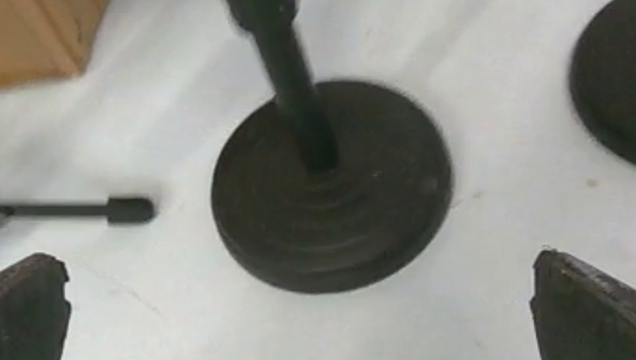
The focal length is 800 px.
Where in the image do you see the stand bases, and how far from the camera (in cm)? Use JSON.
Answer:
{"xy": [330, 182], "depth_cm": 34.9}

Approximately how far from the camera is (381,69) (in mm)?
404

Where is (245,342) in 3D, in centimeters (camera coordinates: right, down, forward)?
(-3.0, 6.7, 33.2)

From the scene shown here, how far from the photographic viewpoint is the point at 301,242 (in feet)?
1.12

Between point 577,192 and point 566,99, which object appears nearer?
point 577,192

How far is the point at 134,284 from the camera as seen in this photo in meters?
0.36

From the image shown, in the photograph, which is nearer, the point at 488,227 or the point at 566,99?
the point at 488,227

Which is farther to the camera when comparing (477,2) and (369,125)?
(477,2)

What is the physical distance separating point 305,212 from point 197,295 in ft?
0.20

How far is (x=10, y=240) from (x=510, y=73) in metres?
0.26

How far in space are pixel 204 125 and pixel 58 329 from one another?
0.887ft

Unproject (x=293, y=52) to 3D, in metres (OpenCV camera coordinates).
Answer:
(-0.009, -0.046, 0.290)

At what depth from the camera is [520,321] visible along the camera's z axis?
0.31 metres

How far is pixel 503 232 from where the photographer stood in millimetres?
335

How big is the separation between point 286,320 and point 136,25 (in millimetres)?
221

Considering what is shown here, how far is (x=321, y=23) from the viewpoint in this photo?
43.2 centimetres

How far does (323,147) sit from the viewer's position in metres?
0.34

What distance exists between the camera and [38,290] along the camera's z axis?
0.430ft
